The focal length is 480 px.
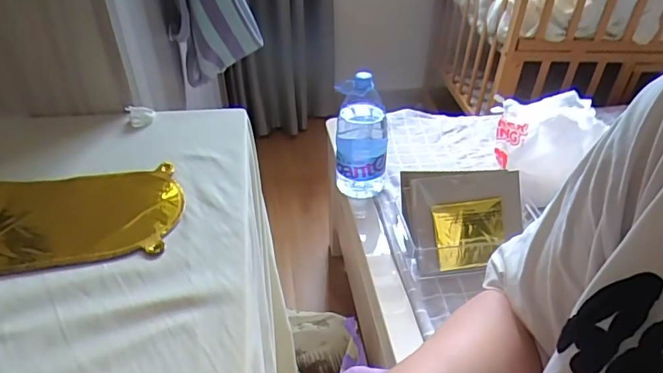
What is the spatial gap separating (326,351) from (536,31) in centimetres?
97.2

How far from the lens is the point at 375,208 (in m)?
0.98

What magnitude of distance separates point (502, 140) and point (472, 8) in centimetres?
66.6

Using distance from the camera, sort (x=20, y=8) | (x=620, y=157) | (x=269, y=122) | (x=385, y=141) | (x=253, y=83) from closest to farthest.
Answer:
(x=620, y=157)
(x=20, y=8)
(x=385, y=141)
(x=253, y=83)
(x=269, y=122)

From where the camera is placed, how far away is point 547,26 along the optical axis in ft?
4.15

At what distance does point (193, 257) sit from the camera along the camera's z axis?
39.0 centimetres

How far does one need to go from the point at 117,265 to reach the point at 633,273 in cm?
34.7

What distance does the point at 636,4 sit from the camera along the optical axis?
124.7 centimetres

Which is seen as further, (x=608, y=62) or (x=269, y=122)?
(x=269, y=122)

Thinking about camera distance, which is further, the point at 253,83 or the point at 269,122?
the point at 269,122

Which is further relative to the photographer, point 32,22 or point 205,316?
point 32,22

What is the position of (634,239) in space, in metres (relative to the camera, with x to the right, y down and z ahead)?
(0.145, 0.026, 0.222)

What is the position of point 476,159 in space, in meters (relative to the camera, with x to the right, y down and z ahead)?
(0.330, -0.060, 1.082)

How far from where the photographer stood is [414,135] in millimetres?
1169

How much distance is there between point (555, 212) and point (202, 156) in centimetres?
34.0

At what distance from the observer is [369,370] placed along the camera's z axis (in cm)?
64.3

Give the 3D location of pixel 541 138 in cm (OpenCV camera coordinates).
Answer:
(40.6, -9.2, 91.4)

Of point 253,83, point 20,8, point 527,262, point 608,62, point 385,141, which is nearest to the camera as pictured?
point 527,262

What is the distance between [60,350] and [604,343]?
1.073ft

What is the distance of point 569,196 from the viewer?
30.3 centimetres

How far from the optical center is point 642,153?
23.2 cm

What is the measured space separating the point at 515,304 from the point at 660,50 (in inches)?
53.39

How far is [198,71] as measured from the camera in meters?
0.90
